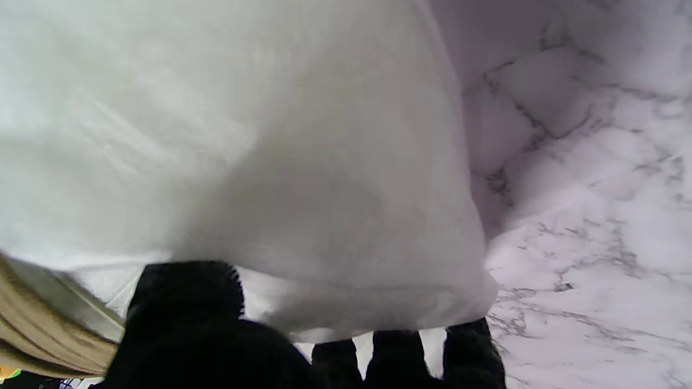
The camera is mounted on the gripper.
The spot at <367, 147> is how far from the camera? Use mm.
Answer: 110 mm
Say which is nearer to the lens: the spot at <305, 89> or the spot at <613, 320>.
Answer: The spot at <305, 89>
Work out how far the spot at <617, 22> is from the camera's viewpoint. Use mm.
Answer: 94 mm
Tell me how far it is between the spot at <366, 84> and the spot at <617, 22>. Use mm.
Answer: 83 mm
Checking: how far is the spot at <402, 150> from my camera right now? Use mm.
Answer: 113 mm
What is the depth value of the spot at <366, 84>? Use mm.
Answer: 101 mm
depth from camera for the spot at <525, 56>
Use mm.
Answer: 108 mm
